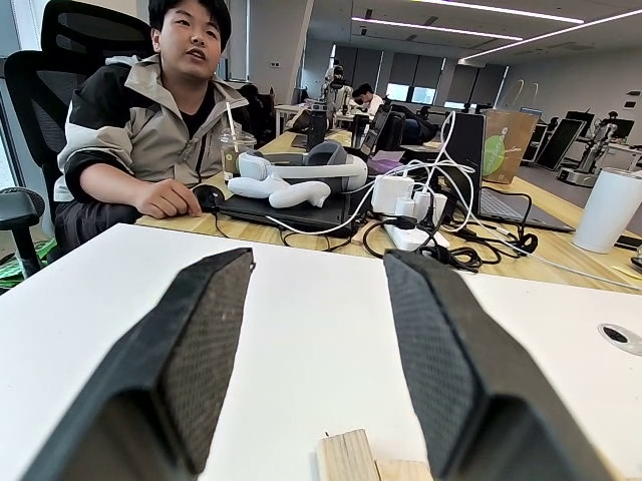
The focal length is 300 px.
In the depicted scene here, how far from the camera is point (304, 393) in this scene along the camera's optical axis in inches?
10.86

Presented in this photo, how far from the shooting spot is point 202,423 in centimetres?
6.6

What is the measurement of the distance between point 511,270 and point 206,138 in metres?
0.857

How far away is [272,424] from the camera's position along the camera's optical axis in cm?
24.7

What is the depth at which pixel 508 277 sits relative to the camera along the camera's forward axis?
53.6 centimetres

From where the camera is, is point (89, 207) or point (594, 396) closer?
point (594, 396)

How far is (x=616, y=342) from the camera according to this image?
1.277 ft

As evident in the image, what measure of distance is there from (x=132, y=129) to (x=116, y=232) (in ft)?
1.385

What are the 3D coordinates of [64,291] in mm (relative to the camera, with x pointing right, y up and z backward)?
(-305, -52, -366)

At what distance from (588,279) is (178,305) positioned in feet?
2.370

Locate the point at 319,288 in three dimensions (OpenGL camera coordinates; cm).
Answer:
(0.0, -5.7, -42.9)

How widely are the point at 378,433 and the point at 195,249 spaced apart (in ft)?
1.249

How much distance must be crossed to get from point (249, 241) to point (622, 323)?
58.5cm

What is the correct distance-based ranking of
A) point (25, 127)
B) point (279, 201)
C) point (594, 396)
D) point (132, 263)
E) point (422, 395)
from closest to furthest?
1. point (422, 395)
2. point (594, 396)
3. point (132, 263)
4. point (279, 201)
5. point (25, 127)

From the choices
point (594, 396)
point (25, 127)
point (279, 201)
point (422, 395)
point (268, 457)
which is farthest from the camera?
point (25, 127)

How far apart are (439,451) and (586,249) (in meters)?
0.854

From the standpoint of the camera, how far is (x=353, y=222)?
633 mm

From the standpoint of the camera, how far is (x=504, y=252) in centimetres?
62.8

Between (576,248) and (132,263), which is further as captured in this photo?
(576,248)

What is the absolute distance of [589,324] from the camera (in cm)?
42.0

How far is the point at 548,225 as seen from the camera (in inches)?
30.94

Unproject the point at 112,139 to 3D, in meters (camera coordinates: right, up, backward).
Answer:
(-0.489, 0.257, -0.724)
